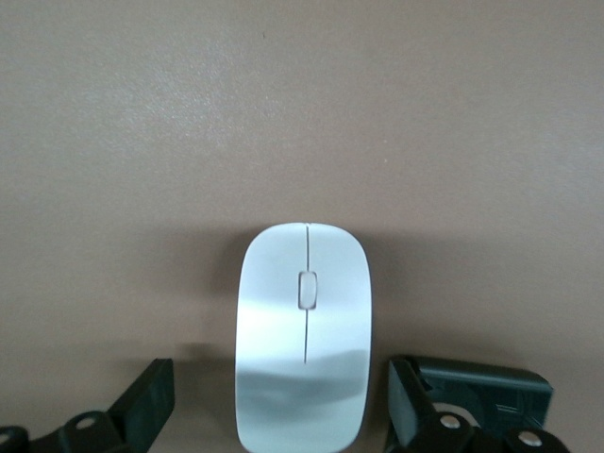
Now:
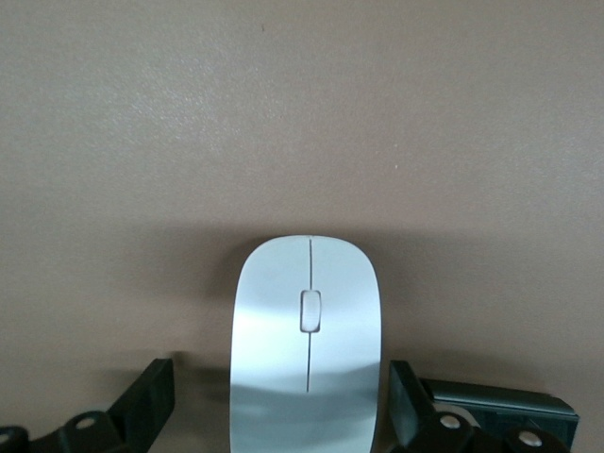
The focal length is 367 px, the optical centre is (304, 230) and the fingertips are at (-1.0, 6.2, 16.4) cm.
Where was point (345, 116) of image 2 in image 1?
[339, 115]
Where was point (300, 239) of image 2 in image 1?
[298, 226]
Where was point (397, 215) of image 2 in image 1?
[387, 206]
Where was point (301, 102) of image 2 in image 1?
[299, 102]
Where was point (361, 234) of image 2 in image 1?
[354, 223]
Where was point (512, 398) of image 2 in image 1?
[494, 373]
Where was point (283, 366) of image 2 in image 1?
[283, 349]
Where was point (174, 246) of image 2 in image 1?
[184, 234]
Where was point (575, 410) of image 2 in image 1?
[551, 383]
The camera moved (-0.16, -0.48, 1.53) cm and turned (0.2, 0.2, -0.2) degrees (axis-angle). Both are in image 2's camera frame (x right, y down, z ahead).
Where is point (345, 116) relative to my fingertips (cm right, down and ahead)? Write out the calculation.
In image 1: (339, 115)
Lens distortion: small
Corrected for the turn = (339, 115) rotated by (-0.2, -0.2, 0.2) degrees = (338, 117)
Parallax in x = 338 − 345 = -7 px, too small to triangulate
Depth by eye ≈ 14.9 cm
Right of the camera = (x − centre x) × depth / focal length = (345 − 304) × 14.9 / 367 = 1.7 cm
Down from the camera = (y − centre y) × depth / focal length = (116 − 230) × 14.9 / 367 = -4.6 cm
From the fingertips = (right, down, depth) − fingertips = (1.7, -4.6, 14.9) − (-1.0, 6.2, 16.4) = (2.7, -10.8, -1.5) cm
Between the fingers? no
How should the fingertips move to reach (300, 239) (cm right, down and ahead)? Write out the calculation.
In image 1: (298, 226)
Lens distortion: small
Corrected for the turn = (298, 226) rotated by (-0.2, -0.2, 0.2) degrees = (297, 227)
Parallax in y = 227 − 239 = -12 px
Pixels from centre = 227 − 230 = -3 px
Depth = (focal length × move down − pixels from centre × move ahead) / parallax = (367 × (-0.48) − (-3) × 1.53) / (-12) = (-176.16 − (-4.59)) / (-12) = -171.57 / (-12) = 14.3 cm
Right of the camera = (x − centre x) × depth / focal length = (300 − 304) × 14.3 / 367 = -0.2 cm
Down from the camera = (y − centre y) × depth / focal length = (239 − 230) × 14.3 / 367 = 0.4 cm
From the fingertips = (right, down, depth) − fingertips = (-0.2, 0.4, 14.3) − (-1.0, 6.2, 16.4) = (0.8, -5.8, -2.1) cm
Between the fingers? no
